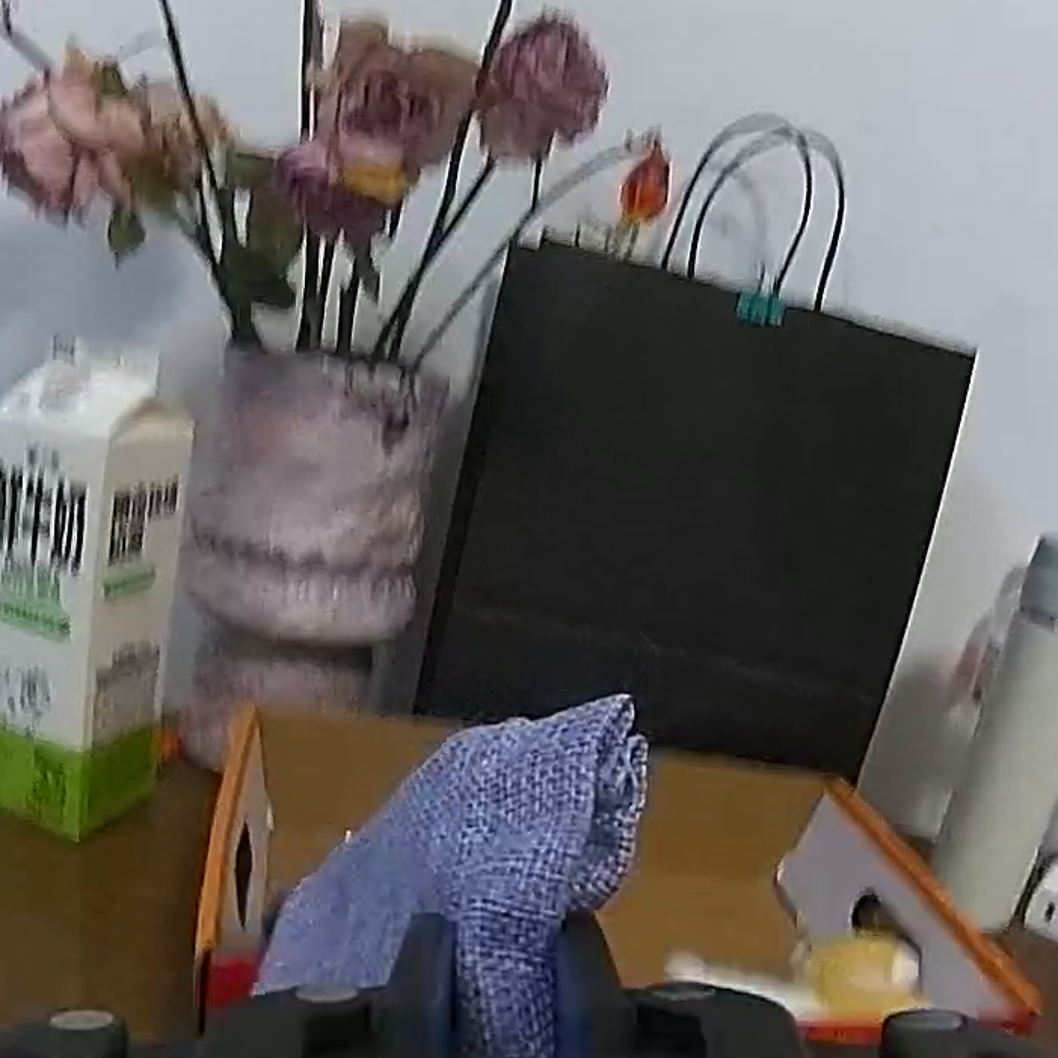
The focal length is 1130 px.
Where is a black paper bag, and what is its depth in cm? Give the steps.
Pixel: (702, 532)
Endpoints: (459, 470), (917, 589)
Apparent span = sqrt((917 - 459)^2 + (589 - 470)^2) = 473 px
True span: about 25.3 cm
Distance = focal length * true span / apparent span = 1130 * 25.3 / 473 = 60.4 cm
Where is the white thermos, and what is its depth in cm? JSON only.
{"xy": [1027, 728], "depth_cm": 58.3}
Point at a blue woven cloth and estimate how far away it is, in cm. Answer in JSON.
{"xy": [506, 864], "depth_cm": 12.9}
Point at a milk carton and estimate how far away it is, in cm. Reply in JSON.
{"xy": [76, 607], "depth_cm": 47.2}
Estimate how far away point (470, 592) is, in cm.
58.0
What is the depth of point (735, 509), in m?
0.58
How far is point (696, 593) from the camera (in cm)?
59.0
